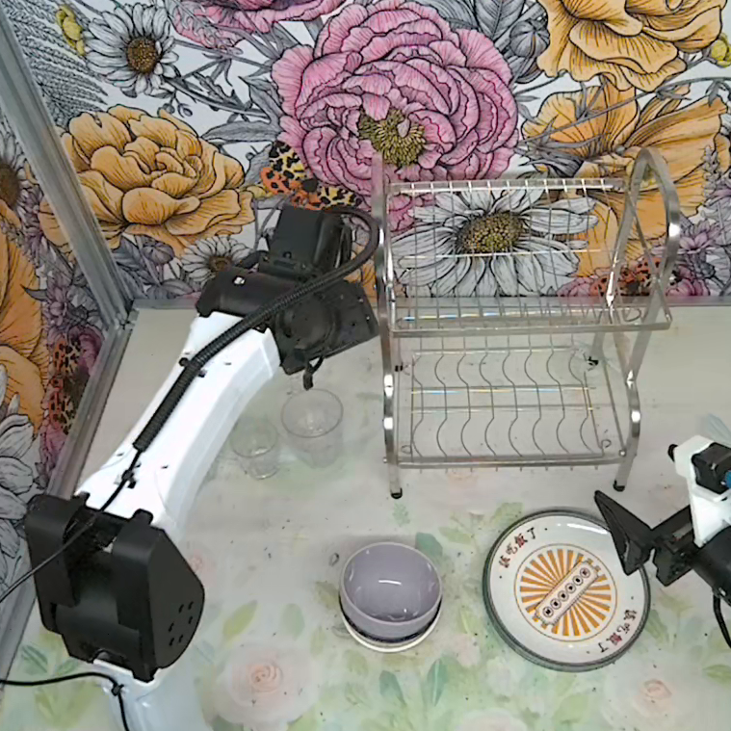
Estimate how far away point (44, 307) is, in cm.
106.3
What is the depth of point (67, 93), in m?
0.998
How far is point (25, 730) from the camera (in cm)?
81.0
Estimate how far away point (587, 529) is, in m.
0.941
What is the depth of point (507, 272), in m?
1.239
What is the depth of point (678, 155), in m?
1.070
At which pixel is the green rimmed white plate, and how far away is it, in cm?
(615, 654), 83.7 cm
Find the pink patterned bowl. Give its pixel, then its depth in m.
(404, 644), 0.812 m
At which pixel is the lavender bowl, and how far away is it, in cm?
(390, 590), 86.6 cm
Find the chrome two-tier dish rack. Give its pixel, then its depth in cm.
(528, 305), 129.7 cm
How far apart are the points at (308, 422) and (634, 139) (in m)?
0.625
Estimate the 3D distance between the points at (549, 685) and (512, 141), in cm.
73.1
